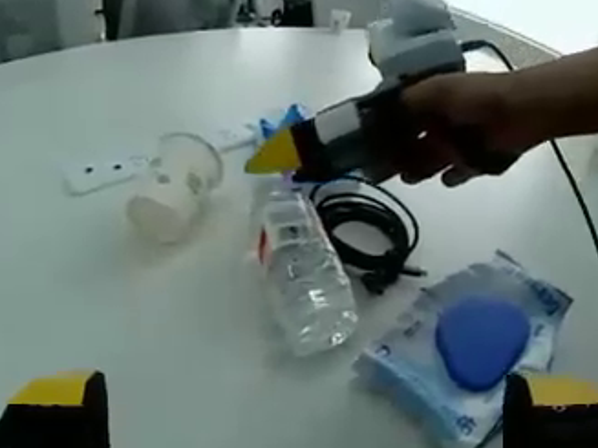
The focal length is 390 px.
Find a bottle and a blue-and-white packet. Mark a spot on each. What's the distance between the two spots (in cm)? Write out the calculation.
Bottle: pixel (311, 297), depth ~ 25.6 cm
Blue-and-white packet: pixel (405, 366), depth ~ 24.9 cm
Offset in the image plane ~ 8.3 cm
Depth offset = 25.6 - 24.9 = 0.7 cm
Distance = sqrt(offset in the image plane**2 + depth offset**2) = sqrt(8.3**2 + 0.7**2) = 8.3 cm
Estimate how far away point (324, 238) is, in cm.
29.2
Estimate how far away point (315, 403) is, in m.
0.233
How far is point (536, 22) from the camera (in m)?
2.004
